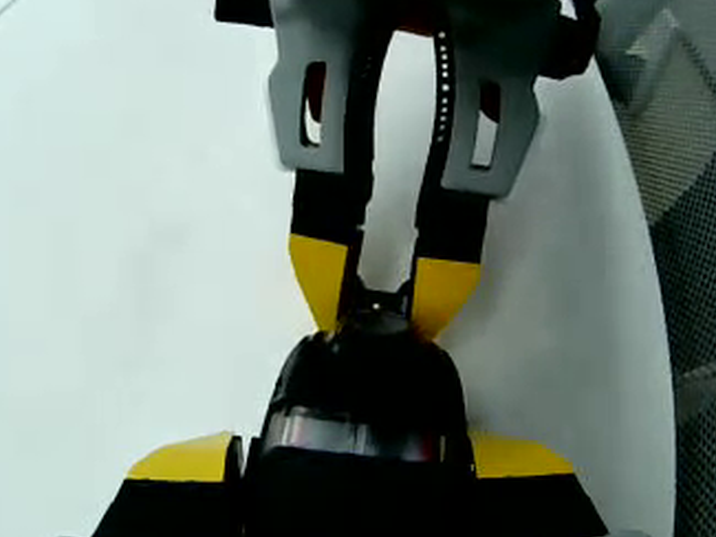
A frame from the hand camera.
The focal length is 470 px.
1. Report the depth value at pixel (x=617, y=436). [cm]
16.0 centimetres.
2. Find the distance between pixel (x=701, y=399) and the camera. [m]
0.173 metres.
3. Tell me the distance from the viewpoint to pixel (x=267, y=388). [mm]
173 millimetres.
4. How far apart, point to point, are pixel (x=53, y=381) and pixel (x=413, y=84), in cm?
24.5 centimetres.
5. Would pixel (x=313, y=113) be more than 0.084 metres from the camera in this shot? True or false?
True.
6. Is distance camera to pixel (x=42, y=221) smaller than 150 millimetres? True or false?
False.
